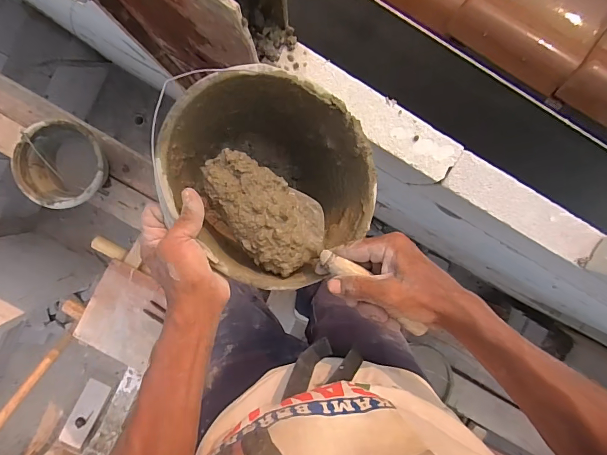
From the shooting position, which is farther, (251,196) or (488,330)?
(251,196)

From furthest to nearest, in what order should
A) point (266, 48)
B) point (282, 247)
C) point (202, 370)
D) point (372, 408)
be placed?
point (266, 48)
point (282, 247)
point (202, 370)
point (372, 408)

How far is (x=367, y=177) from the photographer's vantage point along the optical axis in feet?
1.575

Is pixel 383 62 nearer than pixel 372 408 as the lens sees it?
No

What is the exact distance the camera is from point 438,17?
91.0 cm

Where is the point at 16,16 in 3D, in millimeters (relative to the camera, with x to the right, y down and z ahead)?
(-1459, -1076, 1952)

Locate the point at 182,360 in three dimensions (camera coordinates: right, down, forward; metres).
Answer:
(-0.117, 0.127, 0.378)

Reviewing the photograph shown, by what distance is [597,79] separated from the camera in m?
0.805

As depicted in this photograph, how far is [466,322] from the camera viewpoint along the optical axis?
37.6 centimetres

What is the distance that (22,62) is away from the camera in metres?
2.170

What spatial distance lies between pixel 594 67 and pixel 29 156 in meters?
1.470

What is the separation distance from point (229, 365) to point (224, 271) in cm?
20.4

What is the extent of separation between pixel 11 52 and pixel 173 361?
8.064 ft

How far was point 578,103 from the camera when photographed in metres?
0.853

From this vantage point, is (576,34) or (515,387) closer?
(515,387)

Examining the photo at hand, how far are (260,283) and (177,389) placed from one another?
13.5 cm

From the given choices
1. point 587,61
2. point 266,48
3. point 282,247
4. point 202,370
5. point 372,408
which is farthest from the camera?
point 587,61

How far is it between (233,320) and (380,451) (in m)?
0.414

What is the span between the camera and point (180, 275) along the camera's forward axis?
0.381m

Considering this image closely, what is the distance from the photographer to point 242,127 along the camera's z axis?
575 mm

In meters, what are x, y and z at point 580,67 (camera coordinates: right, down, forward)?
(0.584, -0.338, 0.831)

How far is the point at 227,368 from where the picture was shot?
563 mm

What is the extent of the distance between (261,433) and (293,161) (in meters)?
0.382
